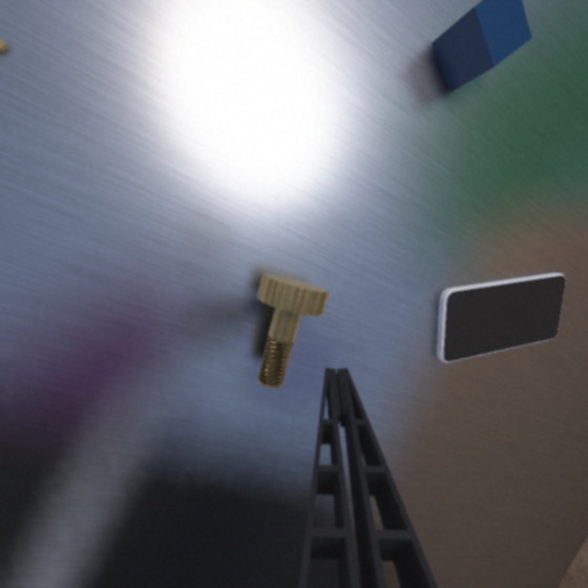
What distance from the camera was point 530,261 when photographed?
29.0 centimetres

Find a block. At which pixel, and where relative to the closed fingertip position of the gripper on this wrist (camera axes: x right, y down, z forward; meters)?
(481, 40), offset (0.103, -0.208, 0.045)

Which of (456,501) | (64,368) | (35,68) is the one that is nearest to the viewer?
(35,68)

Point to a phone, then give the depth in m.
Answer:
(499,315), 0.282 m

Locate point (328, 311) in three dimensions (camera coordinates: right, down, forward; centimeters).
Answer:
(2.9, 1.5, 24.0)

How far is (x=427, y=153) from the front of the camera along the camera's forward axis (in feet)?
0.769

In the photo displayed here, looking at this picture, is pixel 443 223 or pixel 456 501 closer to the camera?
pixel 443 223

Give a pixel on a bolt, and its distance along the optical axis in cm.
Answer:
(285, 321), 19.6 cm

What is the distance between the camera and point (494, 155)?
0.827 feet

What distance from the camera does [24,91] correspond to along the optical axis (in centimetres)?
16.0

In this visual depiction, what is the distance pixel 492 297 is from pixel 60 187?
0.356 m

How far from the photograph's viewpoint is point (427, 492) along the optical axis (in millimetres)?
321

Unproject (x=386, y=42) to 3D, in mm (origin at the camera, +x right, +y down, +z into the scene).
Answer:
(67, -183, 207)

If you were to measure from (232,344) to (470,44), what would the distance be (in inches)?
10.67

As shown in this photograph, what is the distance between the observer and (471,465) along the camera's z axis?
332 mm

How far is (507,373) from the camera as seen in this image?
1.034ft

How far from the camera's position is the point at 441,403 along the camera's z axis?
0.977 feet

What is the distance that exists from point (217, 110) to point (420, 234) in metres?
0.185

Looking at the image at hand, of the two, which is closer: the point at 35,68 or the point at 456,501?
the point at 35,68

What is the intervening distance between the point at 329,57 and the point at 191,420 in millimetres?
288
